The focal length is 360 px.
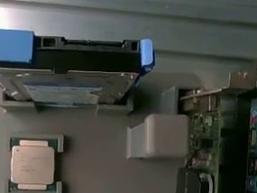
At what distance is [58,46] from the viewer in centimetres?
22.6

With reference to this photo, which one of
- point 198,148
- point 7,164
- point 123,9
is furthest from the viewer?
point 123,9

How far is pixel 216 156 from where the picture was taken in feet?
1.005

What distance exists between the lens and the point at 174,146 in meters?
0.238

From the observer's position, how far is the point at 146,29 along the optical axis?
1.331 ft

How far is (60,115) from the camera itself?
0.365m

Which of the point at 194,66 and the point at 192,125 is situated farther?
the point at 194,66

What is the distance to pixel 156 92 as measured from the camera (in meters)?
0.384

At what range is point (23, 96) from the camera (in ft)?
1.019

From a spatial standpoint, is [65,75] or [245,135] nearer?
[65,75]

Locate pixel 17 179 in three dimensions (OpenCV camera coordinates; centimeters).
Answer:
(-10.9, 8.2, 33.4)

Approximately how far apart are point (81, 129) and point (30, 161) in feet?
0.206

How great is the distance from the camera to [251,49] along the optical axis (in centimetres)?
41.9

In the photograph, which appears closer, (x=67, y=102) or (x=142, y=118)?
(x=67, y=102)

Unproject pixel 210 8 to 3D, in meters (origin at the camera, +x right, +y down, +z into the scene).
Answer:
(0.089, -0.095, 0.420)

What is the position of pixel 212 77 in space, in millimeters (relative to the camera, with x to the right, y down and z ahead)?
(91, -20, 408)

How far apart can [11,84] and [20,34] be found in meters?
0.050

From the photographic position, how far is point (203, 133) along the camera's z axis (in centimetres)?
33.1

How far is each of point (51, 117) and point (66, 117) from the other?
0.015 m

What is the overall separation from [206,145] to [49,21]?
0.211 m

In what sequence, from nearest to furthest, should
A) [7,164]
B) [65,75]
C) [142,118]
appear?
1. [65,75]
2. [7,164]
3. [142,118]

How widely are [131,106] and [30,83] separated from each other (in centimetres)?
11.4

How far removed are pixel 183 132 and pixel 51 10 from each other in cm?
22.6
